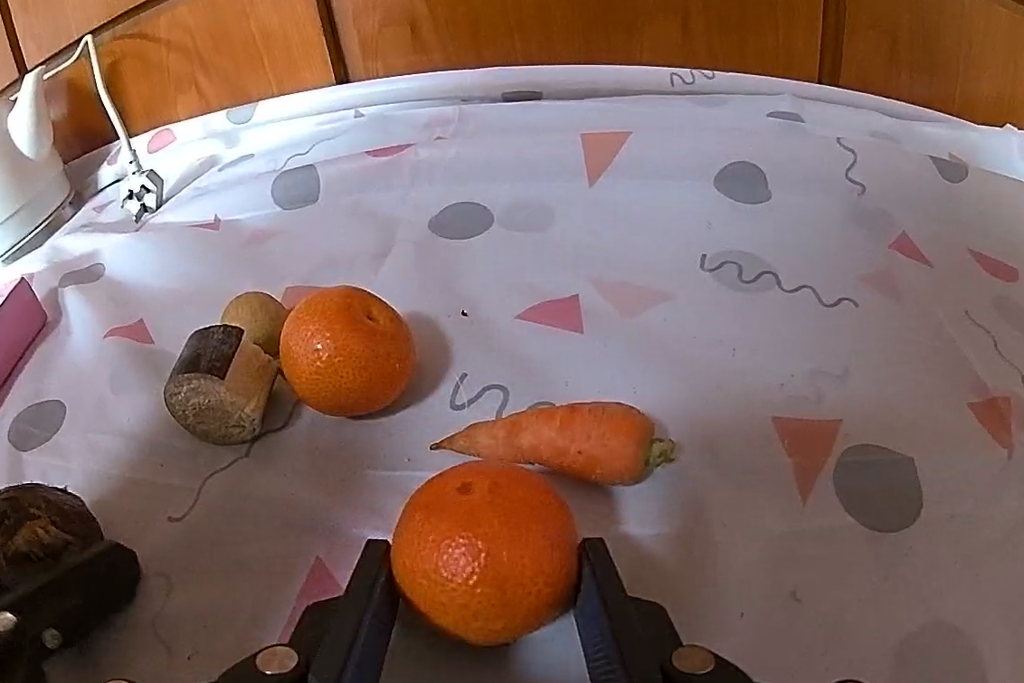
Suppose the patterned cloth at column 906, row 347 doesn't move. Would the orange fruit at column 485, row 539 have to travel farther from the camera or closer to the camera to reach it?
farther

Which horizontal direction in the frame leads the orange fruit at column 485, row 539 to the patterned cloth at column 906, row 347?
right

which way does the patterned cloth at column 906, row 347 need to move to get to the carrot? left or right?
left

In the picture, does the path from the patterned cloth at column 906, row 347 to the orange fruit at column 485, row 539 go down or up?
down

